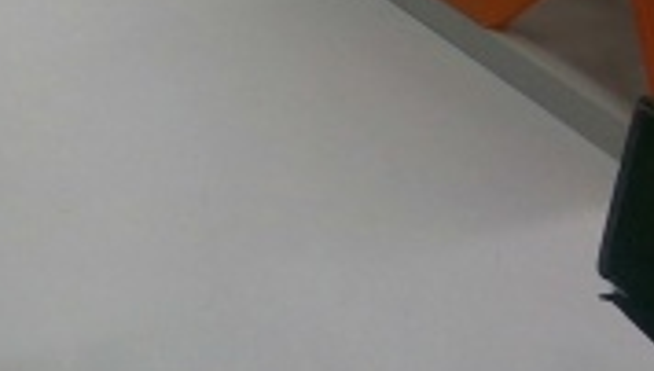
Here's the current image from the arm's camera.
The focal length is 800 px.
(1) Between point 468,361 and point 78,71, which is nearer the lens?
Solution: point 468,361
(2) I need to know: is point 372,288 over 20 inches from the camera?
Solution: No
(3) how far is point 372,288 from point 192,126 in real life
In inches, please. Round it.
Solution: 3
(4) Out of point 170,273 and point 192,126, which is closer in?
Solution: point 170,273
